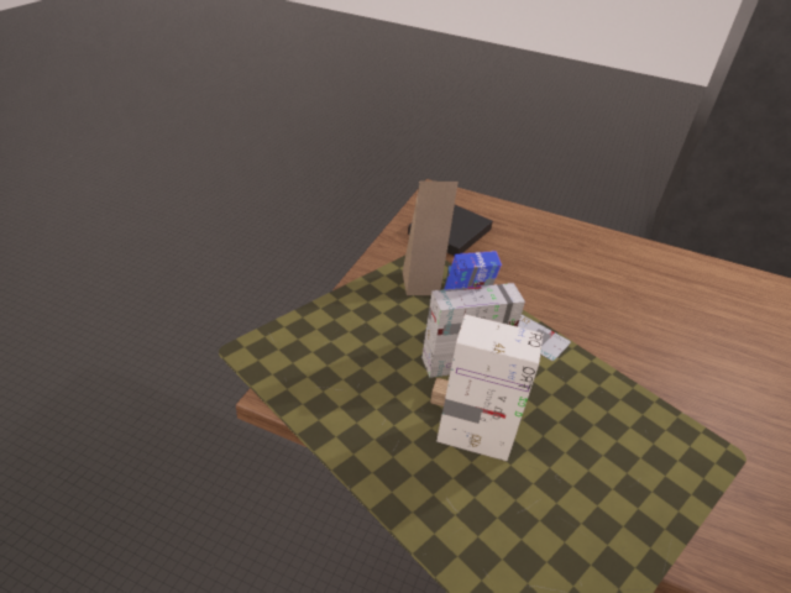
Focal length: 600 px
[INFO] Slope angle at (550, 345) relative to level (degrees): 0°
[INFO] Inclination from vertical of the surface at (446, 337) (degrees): 0°
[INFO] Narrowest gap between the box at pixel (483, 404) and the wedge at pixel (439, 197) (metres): 0.23 m
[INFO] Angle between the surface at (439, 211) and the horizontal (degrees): 90°
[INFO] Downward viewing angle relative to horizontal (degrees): 39°
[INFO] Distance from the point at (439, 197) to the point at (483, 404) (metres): 0.30 m
